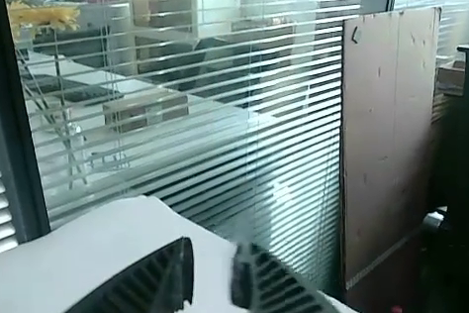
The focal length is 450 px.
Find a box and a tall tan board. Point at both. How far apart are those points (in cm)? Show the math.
Box: at (137, 111), depth ≈ 73.8 cm
Tall tan board: at (389, 49), depth ≈ 108.8 cm
Gap in the image plane ≈ 59.3 cm
Depth gap = 108.8 − 73.8 = 35.0 cm
Total distance = √(gap in the image plane² + depth gap²) = √(59.3² + 35.0²) = 68.9 cm
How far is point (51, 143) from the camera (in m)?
0.66
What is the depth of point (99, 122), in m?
0.70
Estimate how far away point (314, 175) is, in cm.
109.7
